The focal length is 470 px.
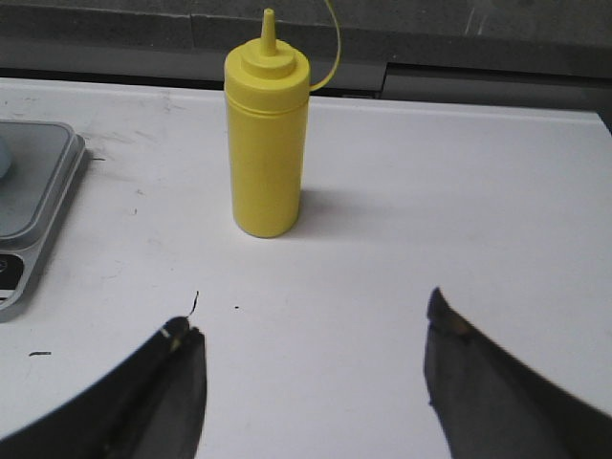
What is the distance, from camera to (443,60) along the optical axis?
0.546m

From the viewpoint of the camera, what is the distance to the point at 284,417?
1.109 ft

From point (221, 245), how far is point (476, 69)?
0.376m

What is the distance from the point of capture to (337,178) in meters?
0.500

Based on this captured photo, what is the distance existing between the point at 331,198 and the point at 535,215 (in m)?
0.209

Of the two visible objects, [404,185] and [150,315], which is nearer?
[150,315]

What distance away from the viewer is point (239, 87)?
320 millimetres

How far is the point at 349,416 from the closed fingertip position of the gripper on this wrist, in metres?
0.253

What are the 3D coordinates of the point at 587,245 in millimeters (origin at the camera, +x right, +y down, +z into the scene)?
(277, 26, 463)

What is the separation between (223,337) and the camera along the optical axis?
37.5cm

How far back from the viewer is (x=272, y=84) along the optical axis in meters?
0.318

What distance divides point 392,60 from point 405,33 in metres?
0.034

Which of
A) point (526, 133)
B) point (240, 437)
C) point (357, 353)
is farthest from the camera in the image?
point (526, 133)

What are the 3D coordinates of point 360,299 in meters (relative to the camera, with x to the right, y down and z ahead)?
(0.049, 0.070, 0.405)

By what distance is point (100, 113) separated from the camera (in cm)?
53.6

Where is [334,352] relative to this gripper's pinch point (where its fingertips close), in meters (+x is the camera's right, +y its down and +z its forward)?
(0.022, 0.074, 0.256)

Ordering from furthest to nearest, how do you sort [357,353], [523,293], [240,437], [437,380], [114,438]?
1. [523,293]
2. [357,353]
3. [240,437]
4. [437,380]
5. [114,438]

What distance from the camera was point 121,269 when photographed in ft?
1.339

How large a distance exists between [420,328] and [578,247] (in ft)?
0.635

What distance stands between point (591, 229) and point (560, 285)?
0.090 m

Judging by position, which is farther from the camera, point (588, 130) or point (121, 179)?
point (588, 130)

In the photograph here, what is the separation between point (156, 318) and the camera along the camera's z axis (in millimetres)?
381

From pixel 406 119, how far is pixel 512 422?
0.533 m

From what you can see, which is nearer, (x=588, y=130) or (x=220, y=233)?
(x=220, y=233)

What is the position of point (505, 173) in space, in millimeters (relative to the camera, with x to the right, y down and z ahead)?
(223, -50, 523)

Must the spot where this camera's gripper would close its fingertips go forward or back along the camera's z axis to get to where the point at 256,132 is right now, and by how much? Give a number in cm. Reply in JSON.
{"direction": "forward", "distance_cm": 22.3}

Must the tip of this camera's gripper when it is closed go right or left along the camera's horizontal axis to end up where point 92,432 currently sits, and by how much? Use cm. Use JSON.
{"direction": "left", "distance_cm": 3.3}
